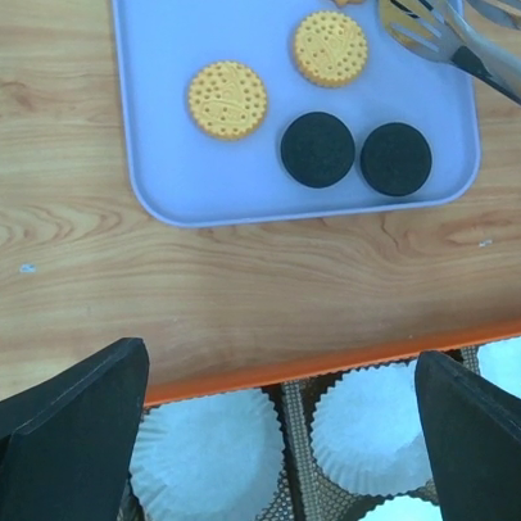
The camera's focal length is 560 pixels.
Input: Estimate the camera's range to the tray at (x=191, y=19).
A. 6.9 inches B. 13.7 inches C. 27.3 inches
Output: B. 13.7 inches
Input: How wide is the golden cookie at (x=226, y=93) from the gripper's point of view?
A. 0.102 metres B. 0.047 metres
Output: B. 0.047 metres
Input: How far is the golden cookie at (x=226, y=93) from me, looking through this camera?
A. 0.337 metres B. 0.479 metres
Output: A. 0.337 metres
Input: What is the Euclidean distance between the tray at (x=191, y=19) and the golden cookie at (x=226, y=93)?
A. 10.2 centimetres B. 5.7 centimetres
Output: B. 5.7 centimetres
